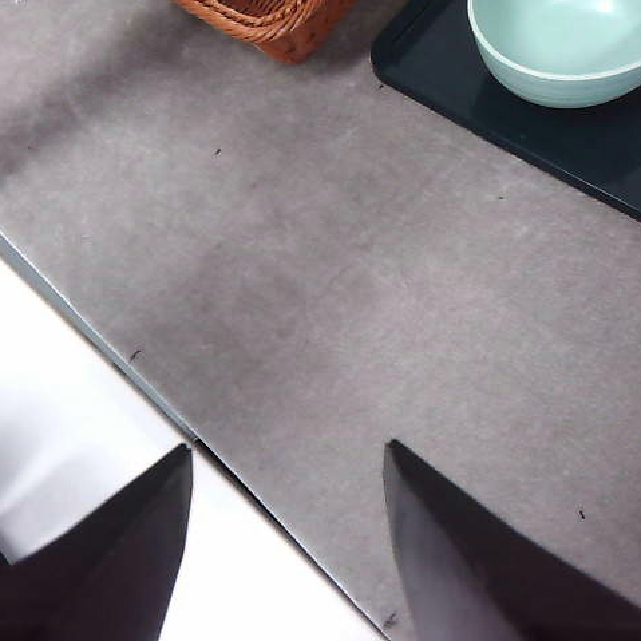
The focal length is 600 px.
<question>how do i move the hand so it points straight at the dark tray near (629, 151), left/right and up/down
In mm, please.</question>
<answer>195 mm to the right, then 36 mm up</answer>
<question>Which way to the teal bowl near (564, 52) from the tool tip, left or right?</question>
<answer>right</answer>
<question>The teal bowl near (564, 52) relative to the end effector axis, up/down, as seen from the wrist camera? In mm, please.</question>
<answer>90 mm up</answer>
<question>tcp to the dark tray near (629, 151) along the approach axis, how far
In mm, please.</question>
<answer>roughly 250 mm</answer>
